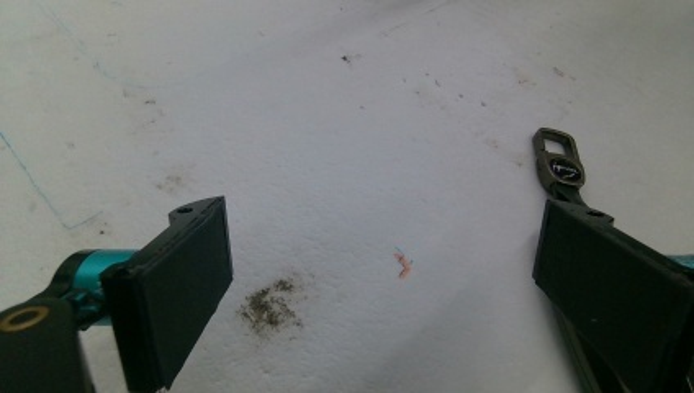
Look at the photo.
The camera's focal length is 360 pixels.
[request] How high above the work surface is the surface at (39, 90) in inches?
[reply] 0.0 inches.
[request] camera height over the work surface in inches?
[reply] 5.3 inches.
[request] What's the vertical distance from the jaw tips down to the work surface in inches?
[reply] 1.6 inches.
